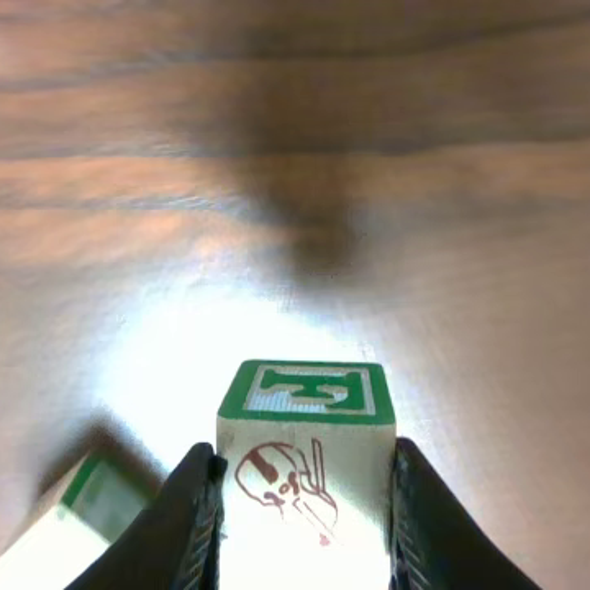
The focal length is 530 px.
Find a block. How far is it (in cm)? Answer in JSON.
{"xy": [305, 418], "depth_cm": 8.8}
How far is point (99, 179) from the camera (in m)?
0.147
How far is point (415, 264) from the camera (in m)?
0.154
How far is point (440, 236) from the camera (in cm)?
15.2
